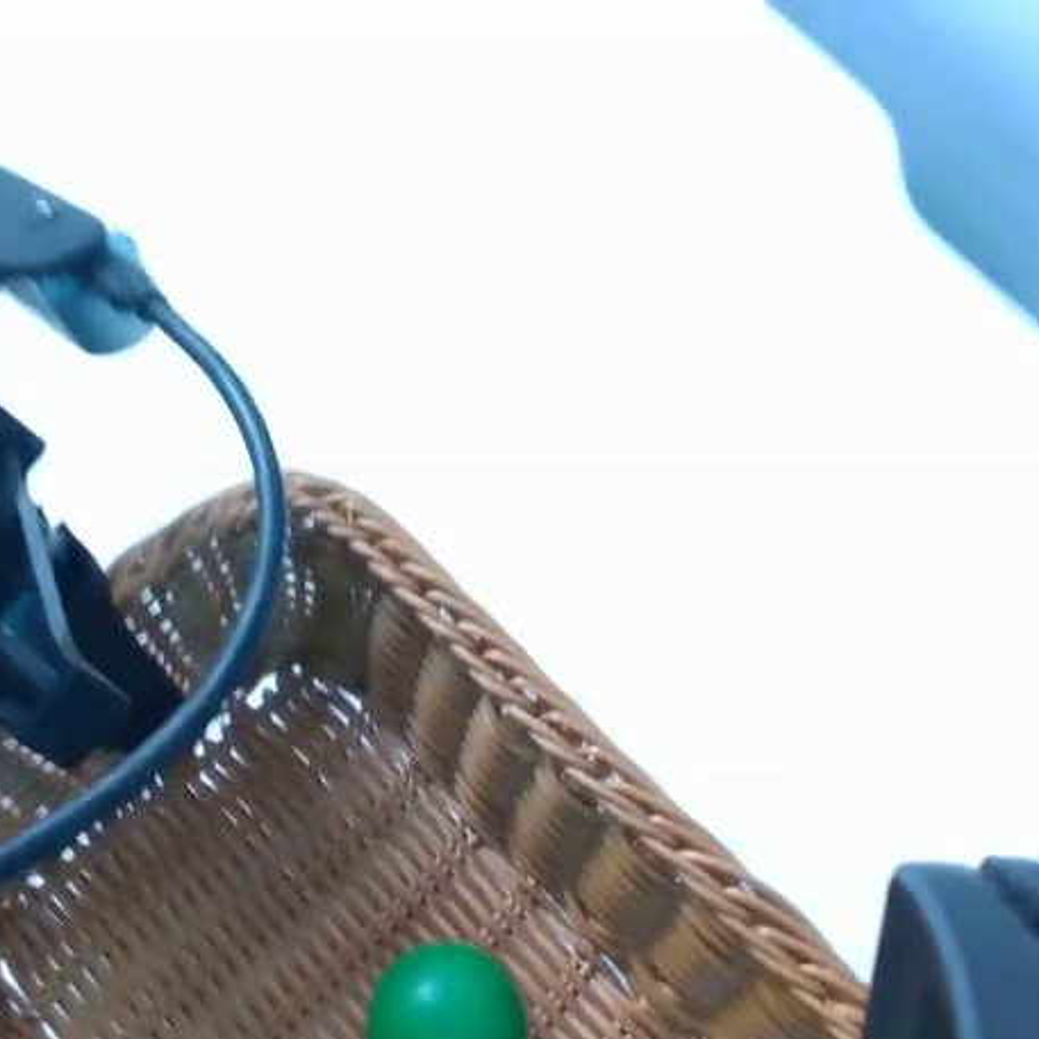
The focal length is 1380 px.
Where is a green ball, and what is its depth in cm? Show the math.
Pixel: (446, 1010)
Edges: (369, 1017), (526, 1017)
Size in pixels = 526 − 369 = 157 px
Actual size ≈ 4.5 cm
Depth = focal length × actual size / size in pixels = 1380 × 4.5 / 157 = 39.6 cm
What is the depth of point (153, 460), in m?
0.528
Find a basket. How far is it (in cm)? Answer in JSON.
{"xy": [401, 790], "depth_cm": 44.8}
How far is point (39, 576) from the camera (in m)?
0.324
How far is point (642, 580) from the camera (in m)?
0.523
